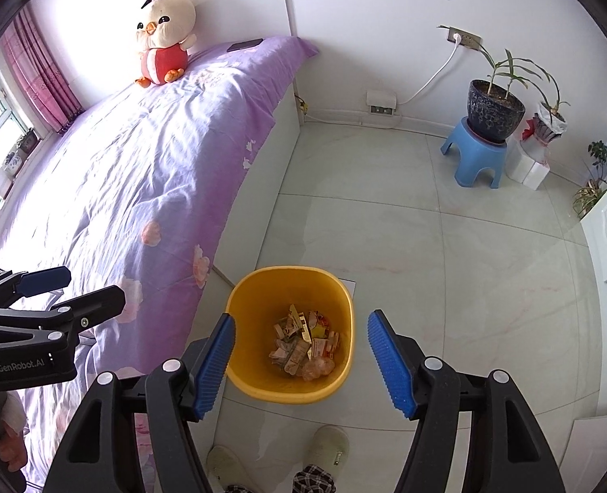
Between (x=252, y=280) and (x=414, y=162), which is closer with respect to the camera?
(x=252, y=280)

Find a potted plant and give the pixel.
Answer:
(494, 108)

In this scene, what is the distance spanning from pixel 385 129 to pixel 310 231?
0.729 metres

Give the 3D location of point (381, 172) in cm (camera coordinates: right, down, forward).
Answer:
(33.0, -31.6, 99.0)

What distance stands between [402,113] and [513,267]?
0.882 metres

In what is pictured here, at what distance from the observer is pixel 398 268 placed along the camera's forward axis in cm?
77.9

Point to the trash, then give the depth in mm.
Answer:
[304,348], 537 mm

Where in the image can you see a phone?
[246,44]

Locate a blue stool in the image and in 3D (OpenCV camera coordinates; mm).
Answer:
(478,157), at (710, -369, 778)

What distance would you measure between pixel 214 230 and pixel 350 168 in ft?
2.412

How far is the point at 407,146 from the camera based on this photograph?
106.0cm

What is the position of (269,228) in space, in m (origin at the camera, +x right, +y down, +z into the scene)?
(-0.126, -0.065, 0.915)

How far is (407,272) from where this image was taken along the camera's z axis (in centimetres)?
77.0

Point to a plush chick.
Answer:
(165,44)

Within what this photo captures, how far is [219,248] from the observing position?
1.961ft

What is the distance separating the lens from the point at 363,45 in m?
0.783

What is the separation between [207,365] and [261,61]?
0.855 m

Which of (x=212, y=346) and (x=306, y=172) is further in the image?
(x=306, y=172)

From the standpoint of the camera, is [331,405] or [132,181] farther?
[331,405]

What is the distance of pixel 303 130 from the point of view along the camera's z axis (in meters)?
1.187

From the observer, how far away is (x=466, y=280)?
720 millimetres

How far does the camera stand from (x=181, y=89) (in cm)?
71.4
